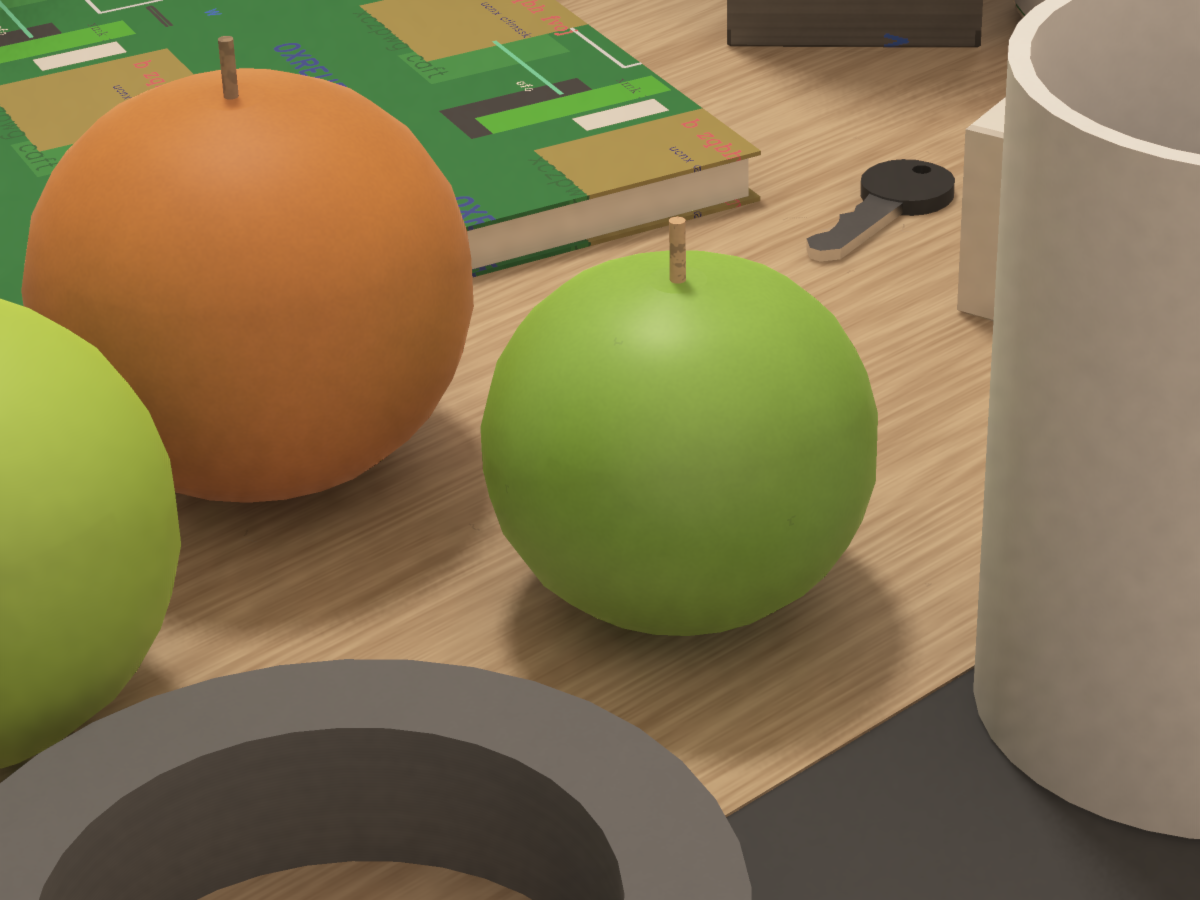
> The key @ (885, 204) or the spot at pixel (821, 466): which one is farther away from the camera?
The key @ (885, 204), I'd say.
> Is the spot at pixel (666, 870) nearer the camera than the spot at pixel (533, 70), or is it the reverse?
The spot at pixel (666, 870), it seems.
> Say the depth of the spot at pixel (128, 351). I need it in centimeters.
Estimated at 45.8 centimetres.
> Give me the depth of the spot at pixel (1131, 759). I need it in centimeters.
The camera is 41.1 centimetres from the spot at pixel (1131, 759).
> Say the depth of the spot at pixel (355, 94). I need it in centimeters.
That's 48.5 centimetres.
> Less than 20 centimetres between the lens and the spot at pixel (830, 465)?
No
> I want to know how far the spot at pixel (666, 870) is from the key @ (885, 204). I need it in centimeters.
~23.8 centimetres
